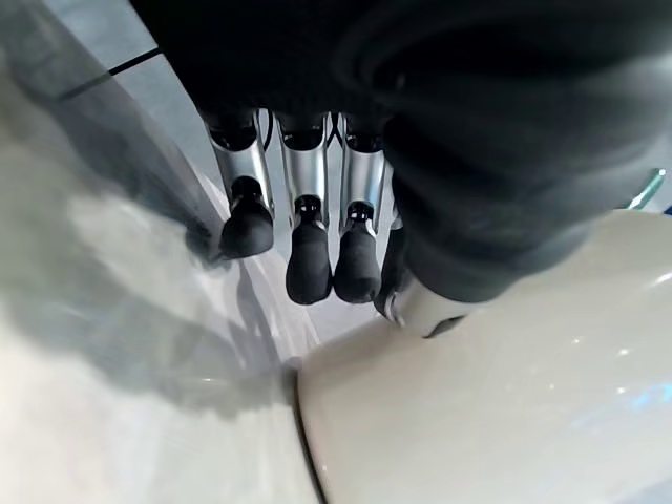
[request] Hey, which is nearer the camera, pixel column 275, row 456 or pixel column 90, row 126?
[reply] pixel column 90, row 126
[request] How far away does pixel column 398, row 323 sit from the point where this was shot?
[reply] 0.124 meters
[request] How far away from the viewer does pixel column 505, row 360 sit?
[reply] 0.138 meters
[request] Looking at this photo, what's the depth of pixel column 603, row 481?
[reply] 0.133 meters
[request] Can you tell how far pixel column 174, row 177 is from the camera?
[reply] 0.124 meters
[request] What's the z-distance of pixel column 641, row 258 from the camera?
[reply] 0.134 meters
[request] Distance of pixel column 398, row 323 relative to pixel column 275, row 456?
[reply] 0.065 meters
